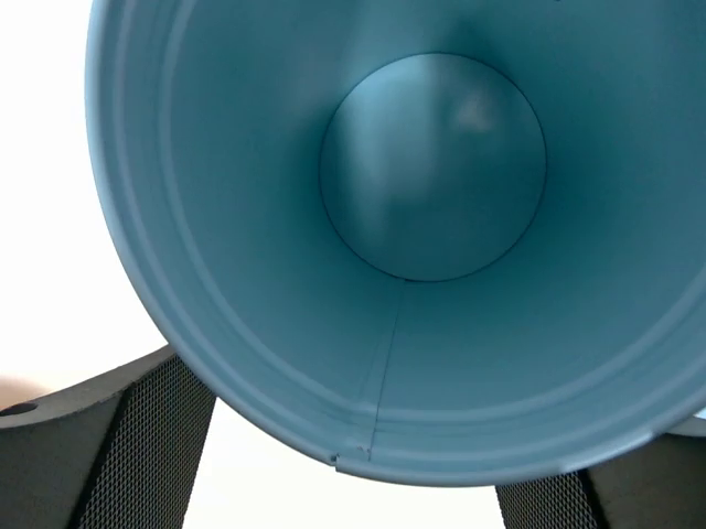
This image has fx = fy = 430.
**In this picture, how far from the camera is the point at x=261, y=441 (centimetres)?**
24.4 centimetres, roughly.

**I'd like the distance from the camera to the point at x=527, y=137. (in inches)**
Looks like 6.9 inches.

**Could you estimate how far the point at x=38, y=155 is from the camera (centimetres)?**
Roughly 23.7 centimetres from the viewpoint.

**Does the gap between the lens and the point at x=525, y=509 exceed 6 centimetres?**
Yes.

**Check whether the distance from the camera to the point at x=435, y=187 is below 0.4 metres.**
Yes.

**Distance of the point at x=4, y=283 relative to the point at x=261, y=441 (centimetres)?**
About 17.9 centimetres apart.

